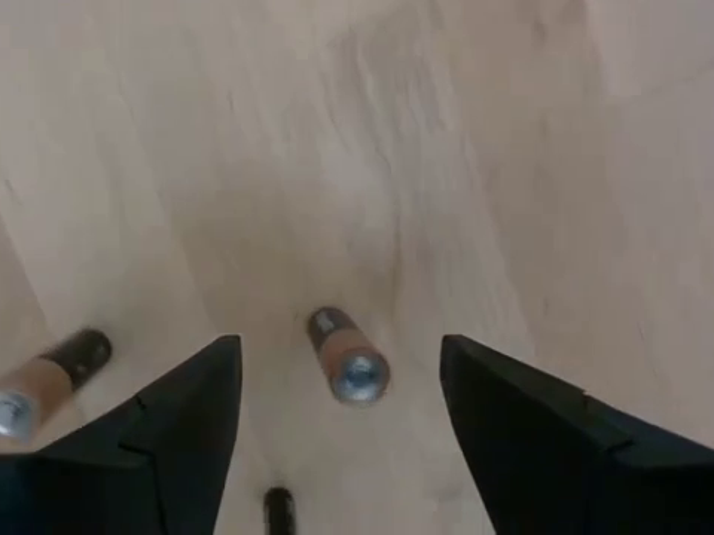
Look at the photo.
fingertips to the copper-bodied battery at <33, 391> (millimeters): 67
